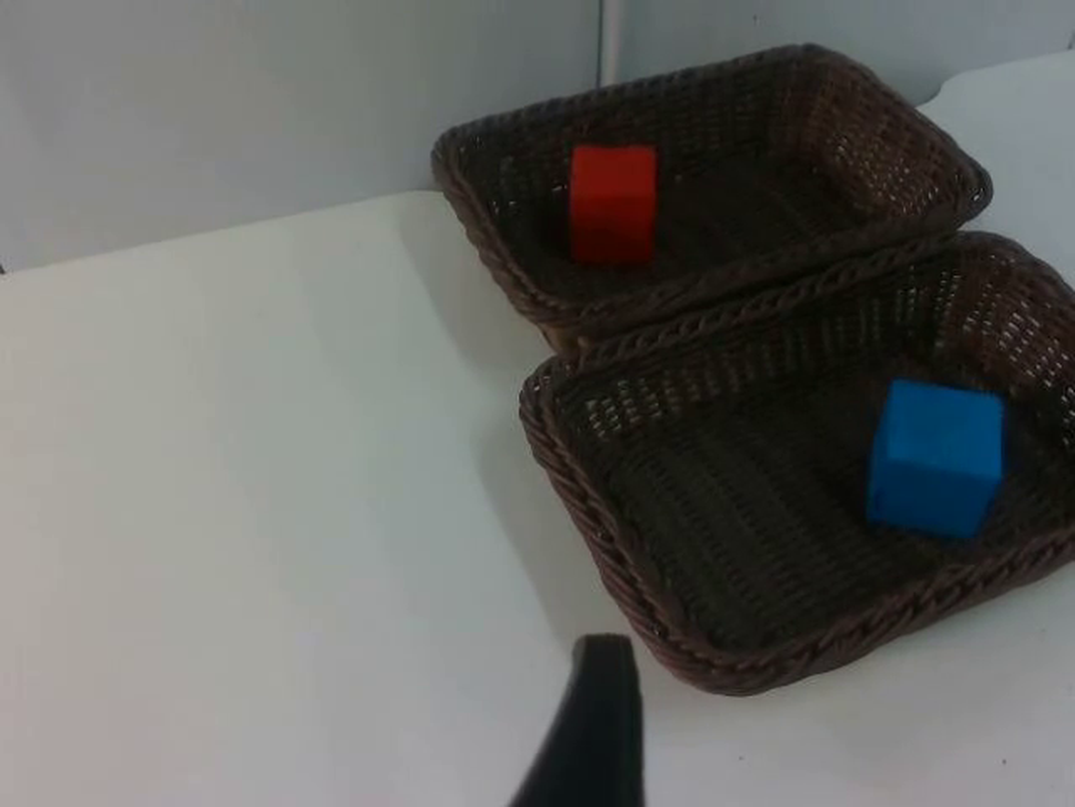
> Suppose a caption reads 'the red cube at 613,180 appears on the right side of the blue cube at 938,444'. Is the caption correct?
No.
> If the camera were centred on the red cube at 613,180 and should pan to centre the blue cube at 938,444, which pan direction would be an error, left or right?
Left.
